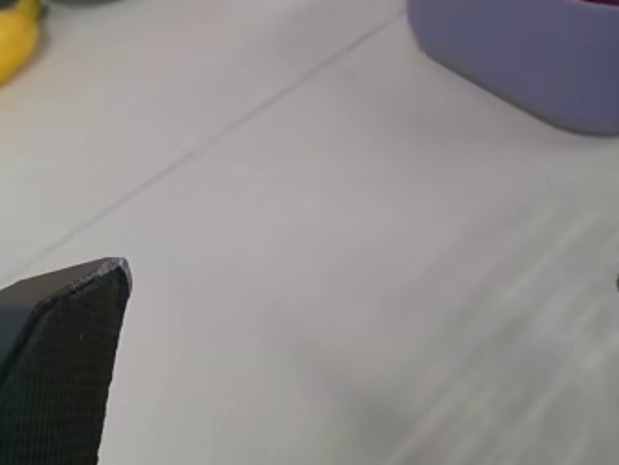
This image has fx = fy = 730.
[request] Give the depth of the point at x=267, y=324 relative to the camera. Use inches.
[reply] 9.5
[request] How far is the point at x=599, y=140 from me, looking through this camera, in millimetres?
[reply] 287
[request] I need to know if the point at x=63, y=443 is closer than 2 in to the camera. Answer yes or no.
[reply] no
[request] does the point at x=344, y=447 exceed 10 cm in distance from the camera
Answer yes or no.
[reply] yes
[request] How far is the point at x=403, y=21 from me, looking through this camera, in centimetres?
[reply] 36.4
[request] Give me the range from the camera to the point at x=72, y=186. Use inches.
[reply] 12.0
